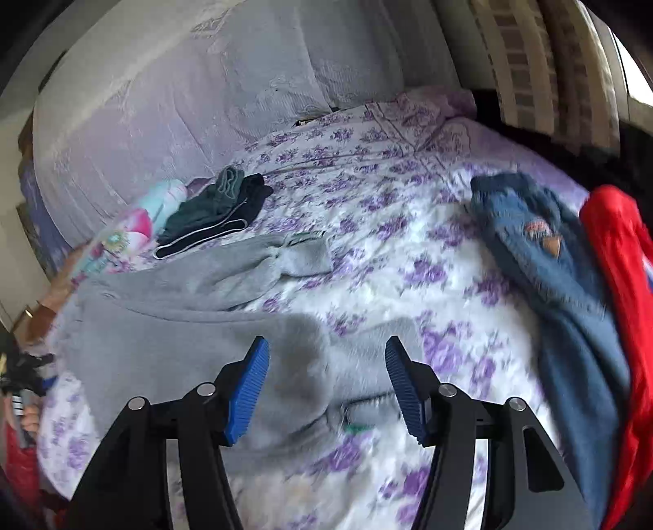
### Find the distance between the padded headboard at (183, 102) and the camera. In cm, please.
It's roughly 59.0 cm from the lens.

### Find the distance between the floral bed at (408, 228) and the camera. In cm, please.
Somewhere near 29.3 cm.

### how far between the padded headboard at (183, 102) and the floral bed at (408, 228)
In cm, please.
It's about 84.9 cm.

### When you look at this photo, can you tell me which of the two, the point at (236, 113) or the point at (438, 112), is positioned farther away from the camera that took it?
The point at (236, 113), I'd say.

